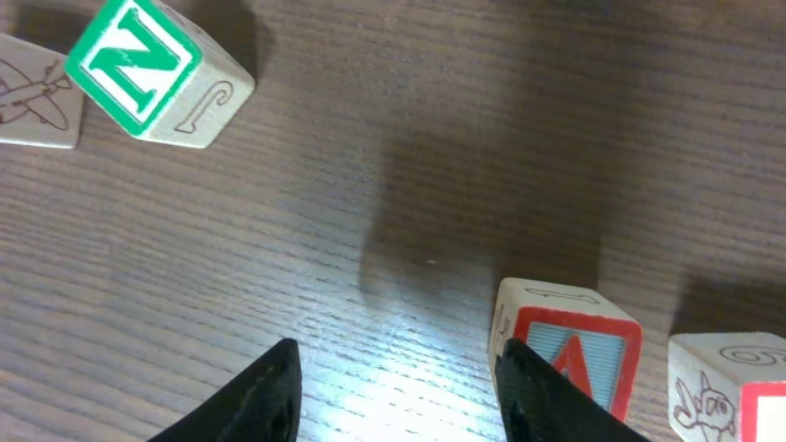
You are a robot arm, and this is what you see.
### Give me the in-plane correction for aiming the gripper at the block at 156,73.
0.060 m left and 0.062 m up.

### I want to touch the cube at 42,98. How should I move, in my own frame?
0.108 m left, 0.053 m up and 0.054 m forward.

### Advance the TCP 0.049 m along its approach direction: would it remain short of the block at 156,73?
No.

